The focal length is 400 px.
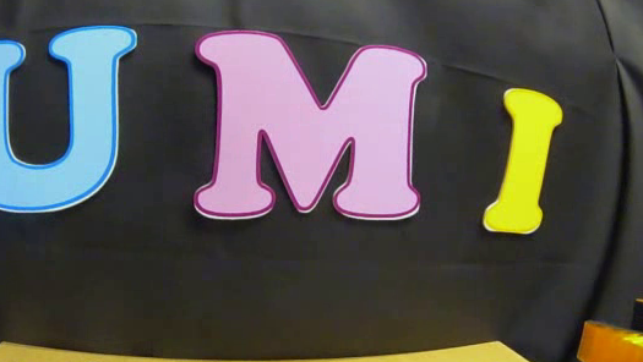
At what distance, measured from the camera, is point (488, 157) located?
0.647 meters

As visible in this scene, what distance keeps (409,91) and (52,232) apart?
23.75 inches

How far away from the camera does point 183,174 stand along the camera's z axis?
51.7 cm

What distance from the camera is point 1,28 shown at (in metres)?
0.416

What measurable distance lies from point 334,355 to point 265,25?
64.3cm

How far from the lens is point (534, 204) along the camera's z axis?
2.296 ft

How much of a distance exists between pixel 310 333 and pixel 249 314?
0.397 ft

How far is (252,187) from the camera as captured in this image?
1.754ft

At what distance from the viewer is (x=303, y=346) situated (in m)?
0.642

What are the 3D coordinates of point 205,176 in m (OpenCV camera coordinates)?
(-0.160, -0.008, 0.526)

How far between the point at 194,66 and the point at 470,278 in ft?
2.070

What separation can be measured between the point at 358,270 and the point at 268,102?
32.7cm

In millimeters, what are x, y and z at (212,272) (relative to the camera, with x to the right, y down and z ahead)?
(-163, 157, 561)

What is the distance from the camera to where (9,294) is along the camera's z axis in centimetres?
49.5

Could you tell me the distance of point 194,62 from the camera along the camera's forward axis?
505 millimetres

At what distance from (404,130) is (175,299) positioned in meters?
0.469

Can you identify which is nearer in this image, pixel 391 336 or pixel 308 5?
pixel 308 5

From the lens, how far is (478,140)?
0.634 metres

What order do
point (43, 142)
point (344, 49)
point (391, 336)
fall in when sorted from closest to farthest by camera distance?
1. point (43, 142)
2. point (344, 49)
3. point (391, 336)

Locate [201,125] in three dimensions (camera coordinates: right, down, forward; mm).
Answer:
(-161, -90, 519)

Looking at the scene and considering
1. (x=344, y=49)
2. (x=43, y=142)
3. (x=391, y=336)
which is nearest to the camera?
(x=43, y=142)

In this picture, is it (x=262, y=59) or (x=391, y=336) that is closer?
(x=262, y=59)
